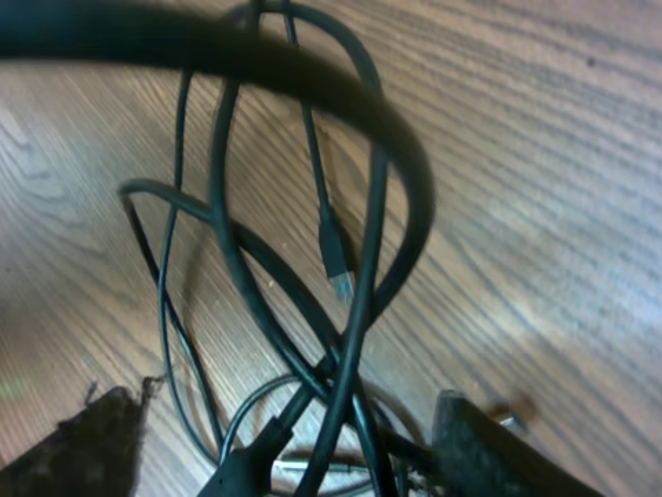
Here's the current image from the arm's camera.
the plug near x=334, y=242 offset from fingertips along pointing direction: 13.7 centimetres
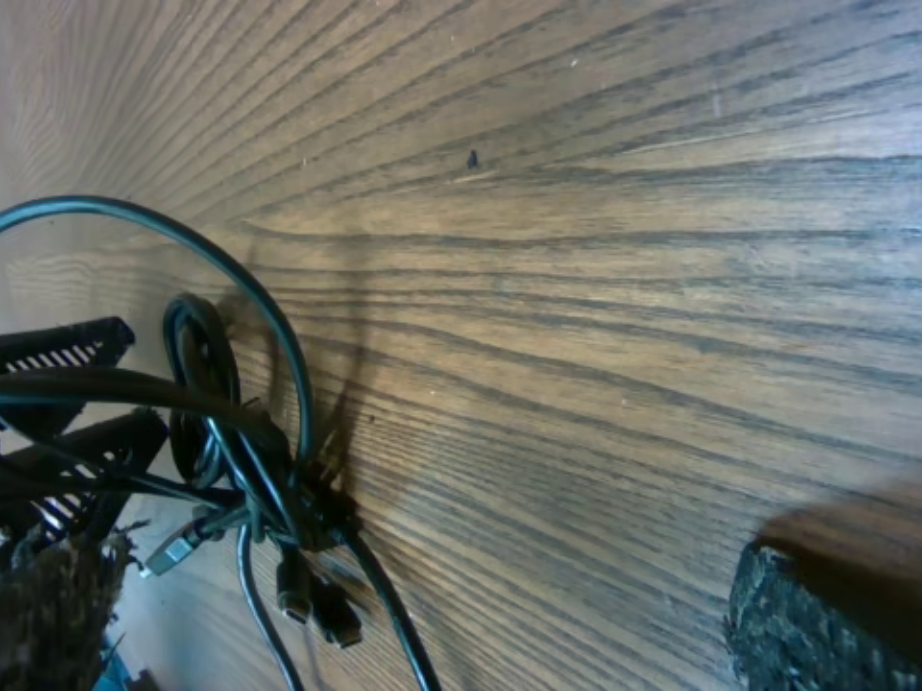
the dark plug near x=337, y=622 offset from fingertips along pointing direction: 7.3 centimetres
